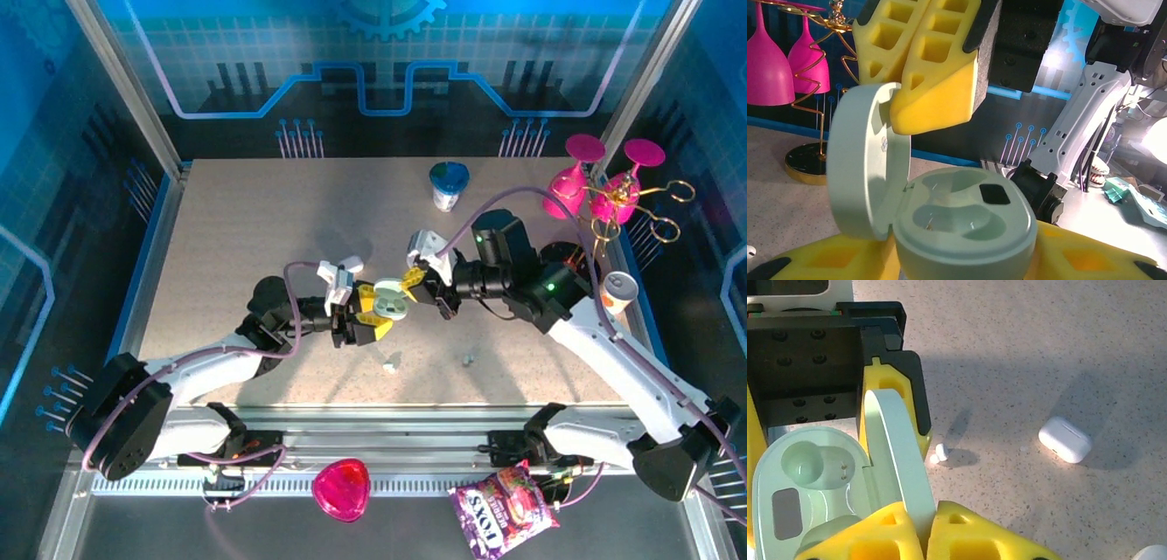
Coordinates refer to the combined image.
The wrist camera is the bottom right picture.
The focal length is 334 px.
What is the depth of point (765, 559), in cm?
10.0
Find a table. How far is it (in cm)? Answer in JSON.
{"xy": [1055, 318], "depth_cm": 54.8}
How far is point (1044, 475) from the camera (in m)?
0.40
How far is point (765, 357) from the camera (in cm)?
15.0
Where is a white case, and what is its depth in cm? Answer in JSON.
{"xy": [1065, 438], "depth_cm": 40.0}
